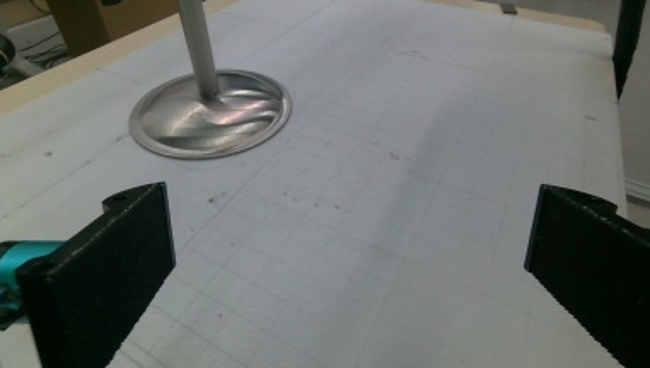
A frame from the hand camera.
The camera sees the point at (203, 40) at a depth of 30 centimetres.
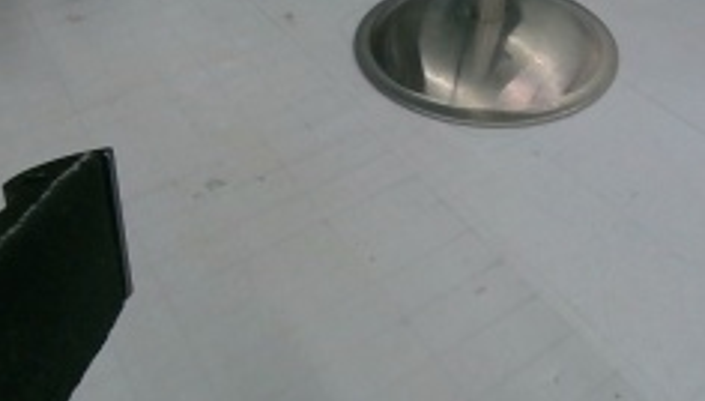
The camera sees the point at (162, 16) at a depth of 40 centimetres.
